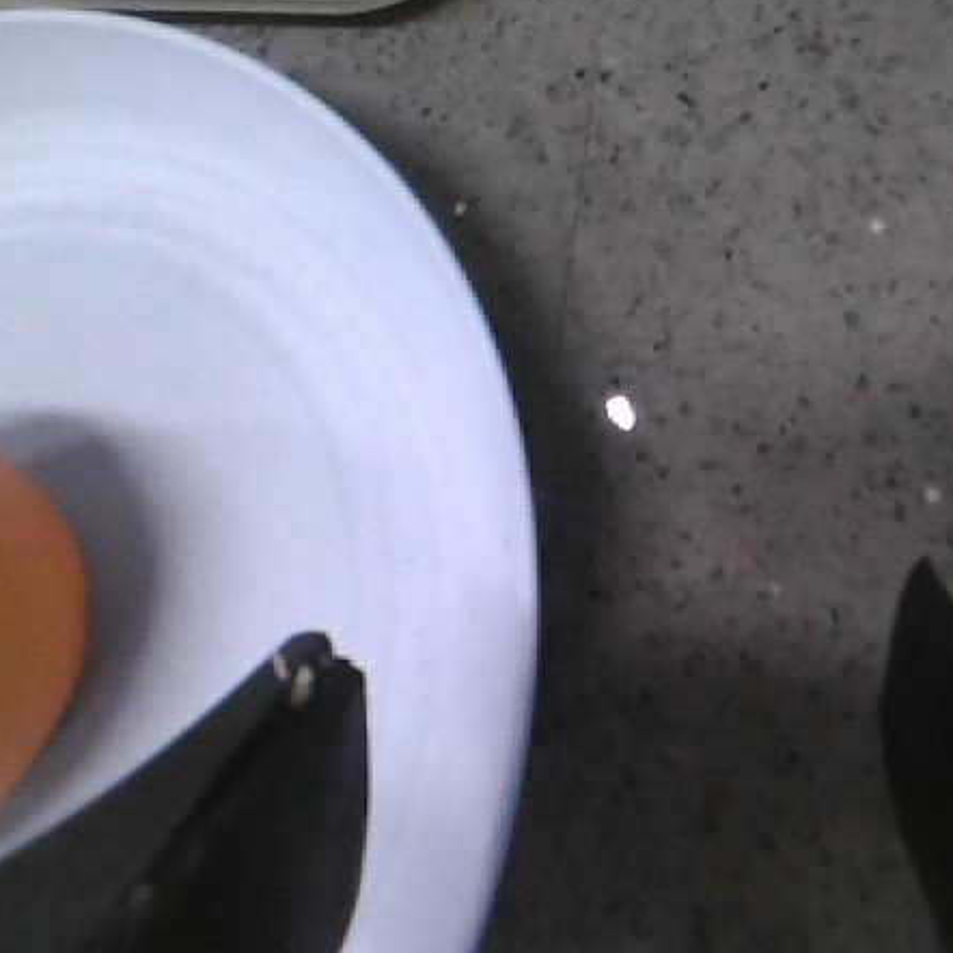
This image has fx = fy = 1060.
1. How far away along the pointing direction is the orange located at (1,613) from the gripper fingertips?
39 millimetres.
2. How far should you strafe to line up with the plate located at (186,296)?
82 millimetres to the left.
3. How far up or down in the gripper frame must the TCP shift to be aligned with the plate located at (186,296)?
20 millimetres up.
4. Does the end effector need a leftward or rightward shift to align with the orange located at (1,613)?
Left.
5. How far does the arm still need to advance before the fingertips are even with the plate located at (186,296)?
101 millimetres.
